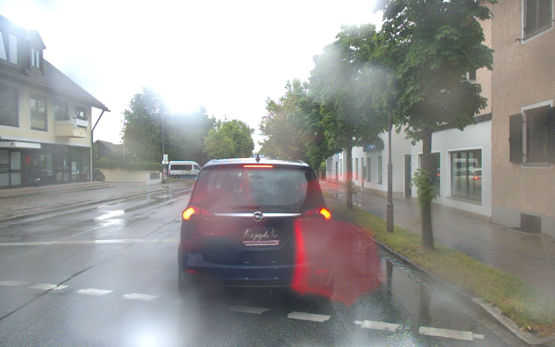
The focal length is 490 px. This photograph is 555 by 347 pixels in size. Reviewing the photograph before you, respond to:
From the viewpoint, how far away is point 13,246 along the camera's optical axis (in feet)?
34.3

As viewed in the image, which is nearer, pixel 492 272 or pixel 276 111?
pixel 492 272

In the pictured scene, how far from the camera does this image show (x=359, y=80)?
54.7 feet

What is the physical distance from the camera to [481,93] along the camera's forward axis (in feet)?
26.5

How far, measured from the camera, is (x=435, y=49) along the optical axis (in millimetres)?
7331

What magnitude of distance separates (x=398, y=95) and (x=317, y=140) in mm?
21603

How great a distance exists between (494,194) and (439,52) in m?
7.63

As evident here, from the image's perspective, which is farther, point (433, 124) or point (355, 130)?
point (355, 130)

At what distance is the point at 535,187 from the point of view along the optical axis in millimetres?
11369

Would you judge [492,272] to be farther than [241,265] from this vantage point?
Yes

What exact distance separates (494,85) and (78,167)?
1334 inches

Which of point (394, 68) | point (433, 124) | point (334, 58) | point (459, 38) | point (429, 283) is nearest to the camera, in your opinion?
point (429, 283)

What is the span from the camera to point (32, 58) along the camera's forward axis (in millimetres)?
32272

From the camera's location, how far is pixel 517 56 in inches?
480

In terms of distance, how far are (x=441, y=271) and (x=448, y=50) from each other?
10.2 feet

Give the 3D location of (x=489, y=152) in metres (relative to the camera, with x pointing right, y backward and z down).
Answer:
(6.07, -13.89, -0.58)

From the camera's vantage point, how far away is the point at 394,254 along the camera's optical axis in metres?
9.05

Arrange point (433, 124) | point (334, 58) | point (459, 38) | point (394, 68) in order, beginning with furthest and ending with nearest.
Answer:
point (334, 58)
point (394, 68)
point (433, 124)
point (459, 38)

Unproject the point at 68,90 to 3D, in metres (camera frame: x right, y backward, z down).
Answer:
(-14.85, -34.50, -5.59)

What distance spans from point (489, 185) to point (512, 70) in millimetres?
3204

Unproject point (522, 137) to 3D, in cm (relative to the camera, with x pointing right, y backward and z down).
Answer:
(596, -1182, -83)

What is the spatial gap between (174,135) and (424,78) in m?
51.0

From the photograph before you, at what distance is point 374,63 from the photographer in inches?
355
